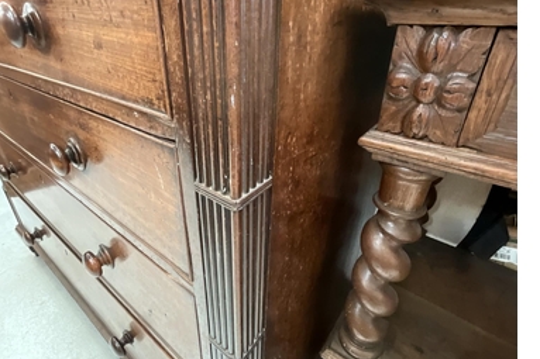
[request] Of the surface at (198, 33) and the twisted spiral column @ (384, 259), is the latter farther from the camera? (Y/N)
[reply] Y
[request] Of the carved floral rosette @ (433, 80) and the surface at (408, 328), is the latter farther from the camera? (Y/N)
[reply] Y
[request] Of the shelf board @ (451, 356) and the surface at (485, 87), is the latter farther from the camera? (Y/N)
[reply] N
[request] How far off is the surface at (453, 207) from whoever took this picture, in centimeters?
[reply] 86.2 cm
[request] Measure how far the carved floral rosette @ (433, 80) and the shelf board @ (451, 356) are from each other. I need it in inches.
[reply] 19.2 in
